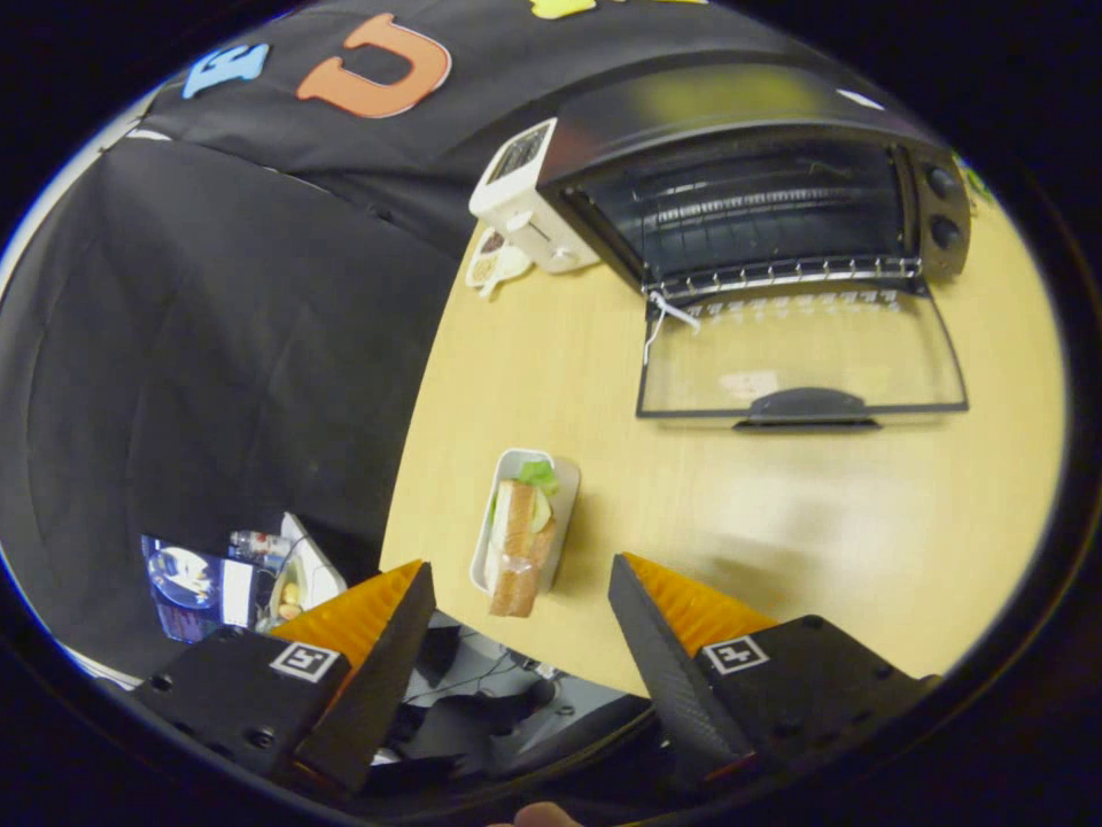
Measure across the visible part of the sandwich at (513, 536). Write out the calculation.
True span ≈ 4.8 cm
Opposite edges: (491, 534), (551, 542)
Apparent span = √((551 - 491)² + (542 - 534)²) = 61 px
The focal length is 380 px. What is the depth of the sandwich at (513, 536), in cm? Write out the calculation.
Distance = focal length × true span / apparent span = 380 × 4.8 / 61 = 29.9 cm
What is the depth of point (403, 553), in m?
0.52
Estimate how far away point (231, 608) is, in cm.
57.1
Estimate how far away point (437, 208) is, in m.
0.70
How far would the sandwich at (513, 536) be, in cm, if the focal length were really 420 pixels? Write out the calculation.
Distance = focal length × true span / apparent span = 420 × 4.8 / 61 = 33.0 cm
